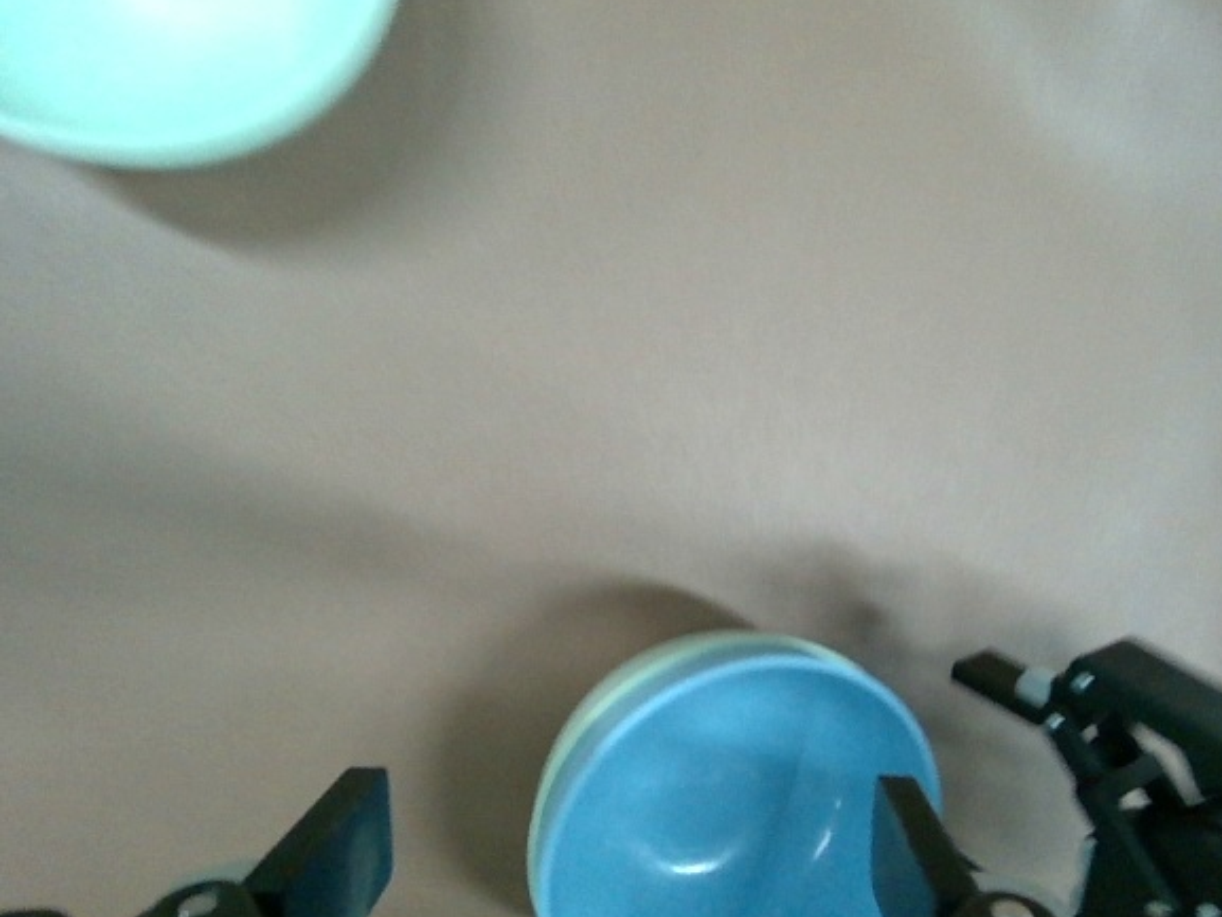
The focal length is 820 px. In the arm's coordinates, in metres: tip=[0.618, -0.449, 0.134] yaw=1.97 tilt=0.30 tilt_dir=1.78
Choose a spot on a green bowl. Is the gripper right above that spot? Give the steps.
Green bowl: at (555, 782)
Spot straight below the gripper: (546, 634)
Gap right in the picture ≈ -0.006 m
Gap up in the picture ≈ -0.027 m
Picture right, in the arm's axes = (cos(yaw), sin(yaw)) = (cos(1.97), sin(1.97)) = (-0.389, 0.921)
Picture up, in the arm's axes = (-sin(yaw), cos(yaw)) = (-0.921, -0.389)
Move = gap right × picture right + gap up × picture up = -0.006 × (-0.389, 0.921) + (-0.027) × (-0.921, -0.389) = (0.027, 0.005) m
Goal = tip + move = (0.618, -0.449) + (0.027, 0.005) = (0.645, -0.444) m
Length of the move = √(0.027² + 0.005²) = 0.027 m
Lined up (within 0.02 m)? 0.027 ≥ 0.02, so no
